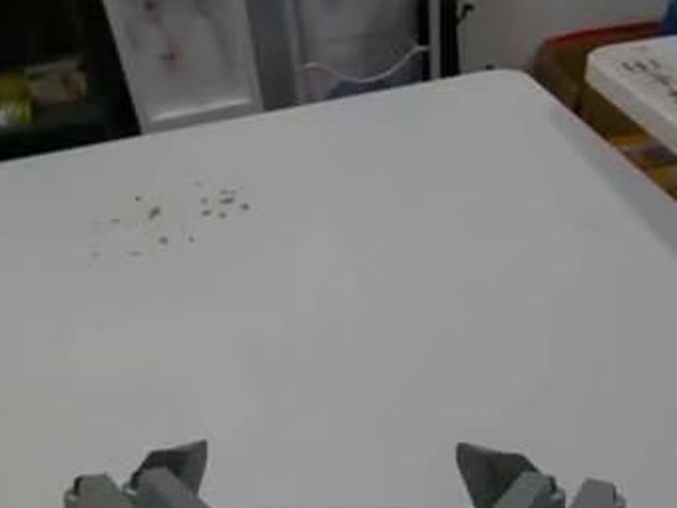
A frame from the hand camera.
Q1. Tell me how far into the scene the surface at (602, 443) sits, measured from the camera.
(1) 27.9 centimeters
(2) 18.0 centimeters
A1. 1

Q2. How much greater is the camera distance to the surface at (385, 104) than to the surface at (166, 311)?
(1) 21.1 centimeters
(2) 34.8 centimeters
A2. 1

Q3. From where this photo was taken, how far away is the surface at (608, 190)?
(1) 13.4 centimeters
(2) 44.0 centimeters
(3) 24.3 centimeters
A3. 2

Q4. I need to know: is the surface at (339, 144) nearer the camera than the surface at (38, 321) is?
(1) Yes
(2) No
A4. 2

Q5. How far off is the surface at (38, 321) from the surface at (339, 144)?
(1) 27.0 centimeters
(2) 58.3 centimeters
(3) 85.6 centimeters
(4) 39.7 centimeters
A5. 1

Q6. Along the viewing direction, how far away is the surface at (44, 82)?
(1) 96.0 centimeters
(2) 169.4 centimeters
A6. 2

